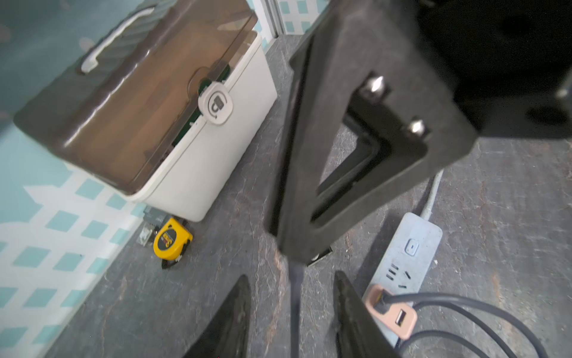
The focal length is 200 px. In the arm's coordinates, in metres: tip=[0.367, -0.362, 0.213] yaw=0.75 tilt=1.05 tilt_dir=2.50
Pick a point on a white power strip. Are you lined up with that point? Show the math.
White power strip: pixel (402, 270)
Spot straight below the gripper: (334, 298)
Gap right in the image ≈ 0.083 m
Gap up in the image ≈ 0.025 m
Image right, in the arm's axes = (cos(yaw), sin(yaw)) = (cos(0.75), sin(0.75)) = (0.732, 0.682)
Image up, in the arm's axes = (-sin(yaw), cos(yaw)) = (-0.682, 0.732)
Move = gap right × image right + gap up × image up = 0.083 × (0.732, 0.682) + 0.025 × (-0.682, 0.732) = (0.044, 0.075) m
New position = tip + move = (0.367, -0.362) + (0.044, 0.075) = (0.411, -0.287) m
Distance to move = √(0.044² + 0.075²) = 0.087 m
Lined up (within 0.02 m)? 0.087 ≥ 0.02, so no
